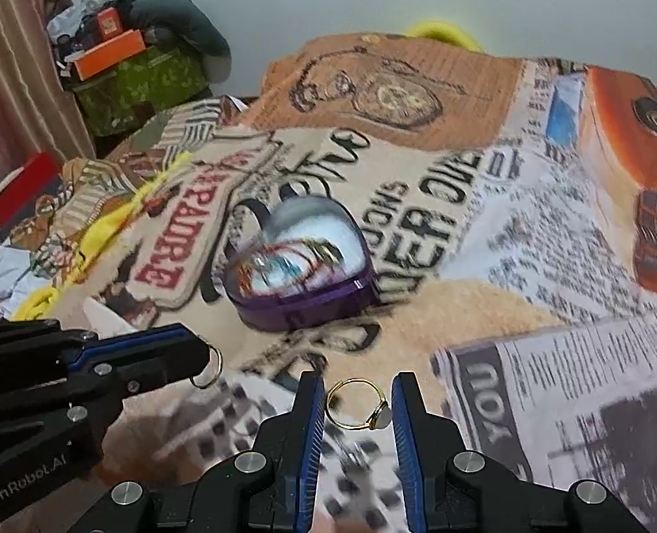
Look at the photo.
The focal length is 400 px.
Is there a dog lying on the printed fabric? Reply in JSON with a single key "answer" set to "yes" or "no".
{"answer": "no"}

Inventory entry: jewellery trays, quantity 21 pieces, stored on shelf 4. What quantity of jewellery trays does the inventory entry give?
21 pieces

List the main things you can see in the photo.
gripper jaws, rings, purple heart-shaped box, printed fabric, curtain, pile of belongings

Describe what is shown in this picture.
Black gripper jaws with blue edges are around a gold-coloured ring above a fabric printed with newspaper-style text, where an open purple heart-shaped box of jewellery sits.

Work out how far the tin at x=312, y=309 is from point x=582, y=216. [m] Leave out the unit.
0.262

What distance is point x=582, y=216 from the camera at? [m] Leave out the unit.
0.316

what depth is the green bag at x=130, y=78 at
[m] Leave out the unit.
1.304

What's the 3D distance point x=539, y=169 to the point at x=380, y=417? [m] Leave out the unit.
0.310

